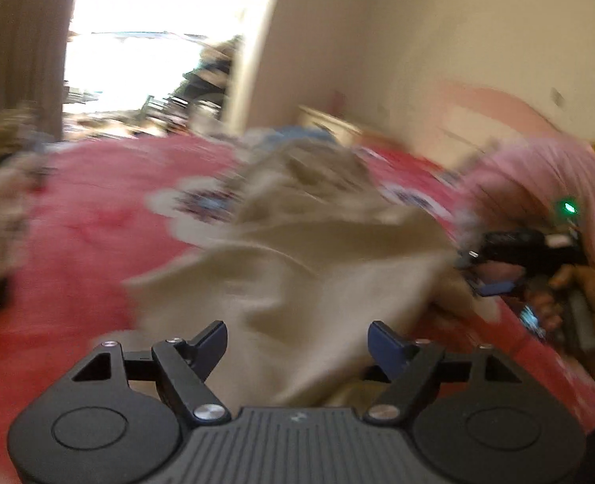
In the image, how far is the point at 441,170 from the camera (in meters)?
1.291

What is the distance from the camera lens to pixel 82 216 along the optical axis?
0.391 m

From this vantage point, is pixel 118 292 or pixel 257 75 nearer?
pixel 118 292

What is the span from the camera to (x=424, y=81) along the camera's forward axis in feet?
4.954

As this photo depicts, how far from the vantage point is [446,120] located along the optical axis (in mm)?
1379

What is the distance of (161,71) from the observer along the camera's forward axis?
2.502 m

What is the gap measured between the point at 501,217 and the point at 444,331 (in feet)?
0.912

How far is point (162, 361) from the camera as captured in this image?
8.1cm

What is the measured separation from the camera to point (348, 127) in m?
1.539

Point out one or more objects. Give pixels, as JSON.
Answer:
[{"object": "green indicator light", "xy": [569, 208]}]

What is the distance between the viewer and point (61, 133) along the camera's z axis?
1212 mm

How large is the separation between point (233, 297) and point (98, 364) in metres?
0.196

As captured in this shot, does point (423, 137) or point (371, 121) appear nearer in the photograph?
point (423, 137)

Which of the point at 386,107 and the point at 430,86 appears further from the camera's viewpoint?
the point at 386,107

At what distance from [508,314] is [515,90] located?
4.383 feet

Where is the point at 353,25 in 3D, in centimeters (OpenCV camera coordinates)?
(42.4, -166.9, 178.0)

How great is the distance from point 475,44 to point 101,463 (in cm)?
193.7

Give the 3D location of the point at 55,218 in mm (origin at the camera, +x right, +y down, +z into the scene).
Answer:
(-401, -45, 365)
